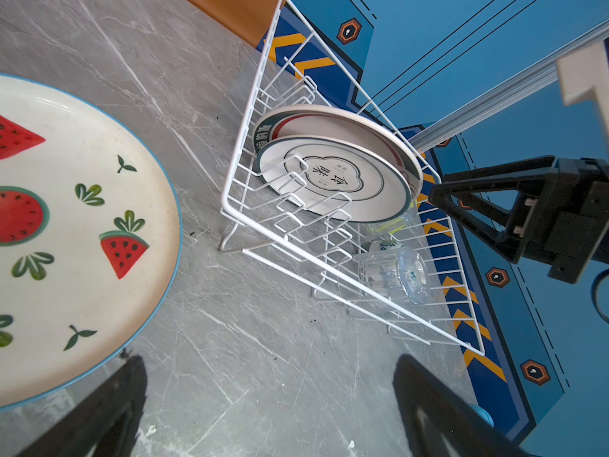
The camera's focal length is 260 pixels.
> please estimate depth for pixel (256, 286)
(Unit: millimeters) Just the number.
300
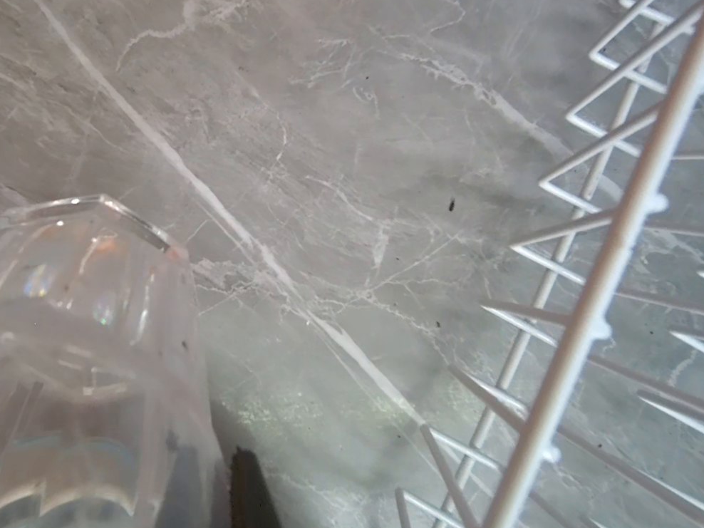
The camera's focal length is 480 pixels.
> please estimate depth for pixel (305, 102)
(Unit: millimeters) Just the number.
202
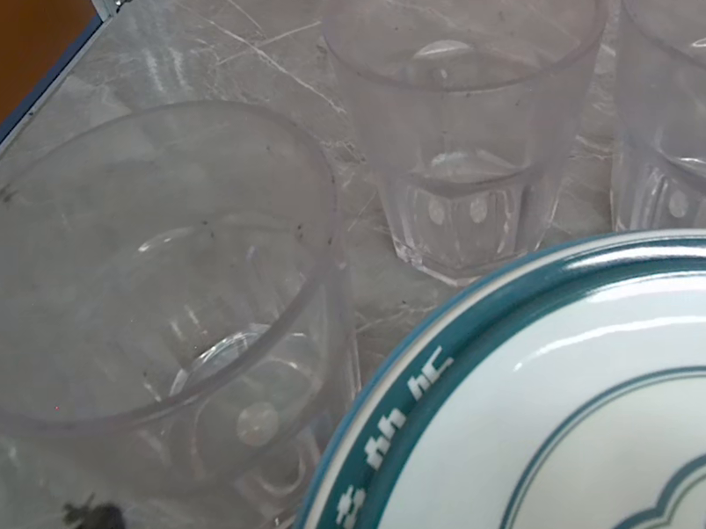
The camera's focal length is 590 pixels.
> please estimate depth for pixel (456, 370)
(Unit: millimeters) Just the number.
149
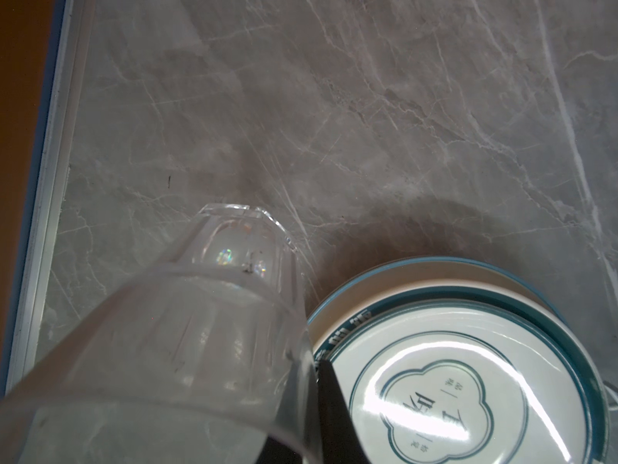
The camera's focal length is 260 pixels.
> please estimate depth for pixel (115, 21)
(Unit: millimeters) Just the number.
184
